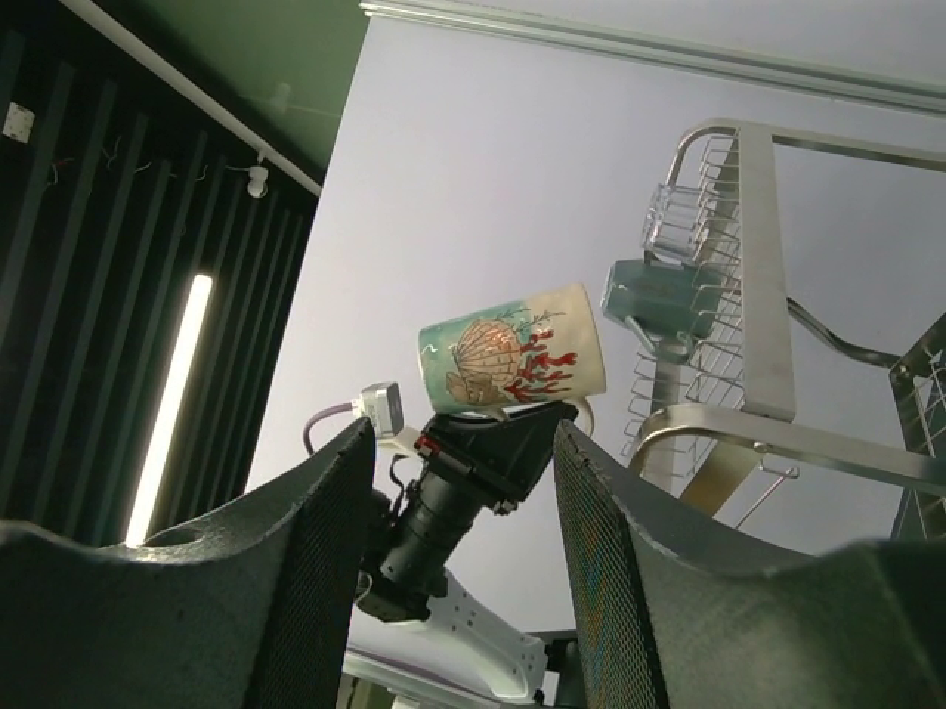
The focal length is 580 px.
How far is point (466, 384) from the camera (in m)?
0.46
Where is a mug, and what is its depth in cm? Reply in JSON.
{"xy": [529, 350], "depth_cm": 44.5}
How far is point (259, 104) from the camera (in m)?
2.29
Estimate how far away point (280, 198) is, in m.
2.76
